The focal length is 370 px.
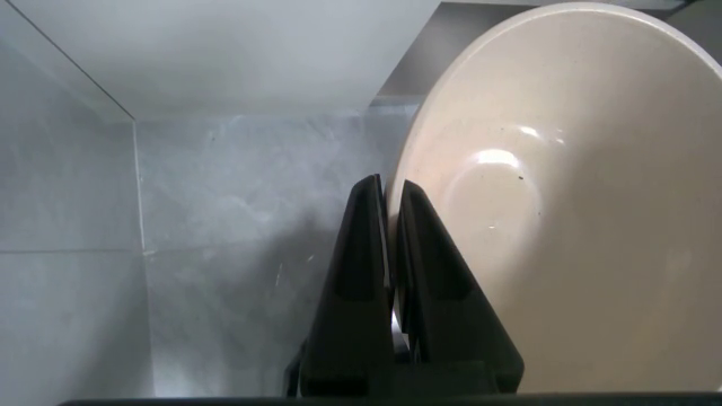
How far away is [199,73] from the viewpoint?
1.586ft

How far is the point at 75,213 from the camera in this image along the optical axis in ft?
1.497

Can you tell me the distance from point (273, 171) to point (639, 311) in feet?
2.289

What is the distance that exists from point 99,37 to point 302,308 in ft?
1.870

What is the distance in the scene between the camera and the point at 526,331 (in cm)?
17.3

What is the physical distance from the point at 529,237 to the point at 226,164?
0.678 meters

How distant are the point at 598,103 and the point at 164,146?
2.448ft

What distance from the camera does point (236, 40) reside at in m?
0.415

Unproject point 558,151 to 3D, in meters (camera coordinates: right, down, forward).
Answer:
(0.096, -0.027, 0.177)

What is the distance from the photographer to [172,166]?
0.722 meters

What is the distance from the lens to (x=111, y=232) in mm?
563

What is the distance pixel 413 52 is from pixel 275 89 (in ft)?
1.078

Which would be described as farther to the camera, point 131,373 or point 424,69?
point 424,69

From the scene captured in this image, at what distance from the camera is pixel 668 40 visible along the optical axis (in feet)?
0.431

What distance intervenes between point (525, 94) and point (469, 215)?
0.060m

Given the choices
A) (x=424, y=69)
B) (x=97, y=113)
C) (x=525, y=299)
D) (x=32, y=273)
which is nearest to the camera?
(x=525, y=299)

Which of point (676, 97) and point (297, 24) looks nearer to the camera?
point (676, 97)

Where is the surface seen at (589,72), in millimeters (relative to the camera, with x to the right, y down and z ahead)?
(94, -56, 150)

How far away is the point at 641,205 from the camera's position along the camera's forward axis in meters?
0.167

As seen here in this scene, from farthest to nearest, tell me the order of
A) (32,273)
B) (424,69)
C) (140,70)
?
1. (424,69)
2. (140,70)
3. (32,273)

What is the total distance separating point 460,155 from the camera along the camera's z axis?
6.80 inches

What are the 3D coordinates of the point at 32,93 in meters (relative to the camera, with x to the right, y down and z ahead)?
(-0.354, -0.124, 0.393)

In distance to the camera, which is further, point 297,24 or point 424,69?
point 424,69
